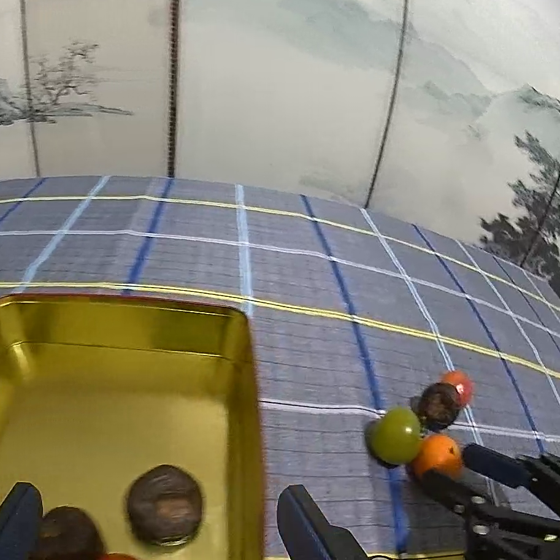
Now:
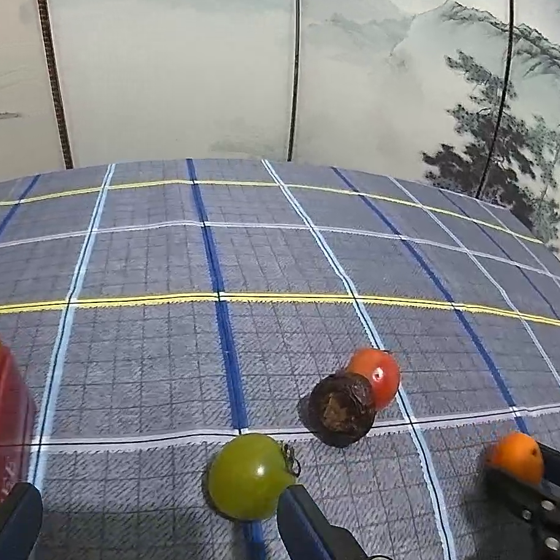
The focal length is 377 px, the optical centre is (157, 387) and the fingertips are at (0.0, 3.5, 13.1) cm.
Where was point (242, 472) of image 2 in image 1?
[399, 432]
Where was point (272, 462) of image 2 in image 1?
[415, 427]
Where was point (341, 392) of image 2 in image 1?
[443, 394]
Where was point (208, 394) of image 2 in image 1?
[358, 383]
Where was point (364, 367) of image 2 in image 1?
[453, 381]
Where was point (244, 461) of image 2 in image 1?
[398, 424]
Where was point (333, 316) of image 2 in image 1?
[425, 347]
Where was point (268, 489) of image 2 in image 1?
[413, 441]
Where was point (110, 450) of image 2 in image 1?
[299, 410]
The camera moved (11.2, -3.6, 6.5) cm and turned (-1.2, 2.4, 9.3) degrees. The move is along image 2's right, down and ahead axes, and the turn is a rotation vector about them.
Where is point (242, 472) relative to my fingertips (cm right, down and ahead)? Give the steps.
In image 1: (399, 432)
Lens distortion: too large to triangulate
Depth ~ 13.8 cm
Right of the camera = (x - centre x) * depth / focal length = (242 - 157) * 13.8 / 377 = 3.1 cm
Down from the camera = (y - centre y) * depth / focal length = (472 - 387) * 13.8 / 377 = 3.1 cm
From the fingertips = (right, down, depth) - fingertips = (3.1, 3.1, 13.8) - (0.0, 3.5, 13.1) = (3.1, -0.4, 0.7) cm
Between the fingers? maybe
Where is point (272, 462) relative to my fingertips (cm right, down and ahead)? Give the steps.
In image 1: (415, 427)
Lens distortion: too large to triangulate
Depth ~ 13.9 cm
Right of the camera ~ 4.4 cm
Down from the camera ~ 2.9 cm
From the fingertips = (right, down, depth) - fingertips = (4.4, 2.9, 13.9) - (0.0, 3.5, 13.1) = (4.4, -0.6, 0.8) cm
Between the fingers? maybe
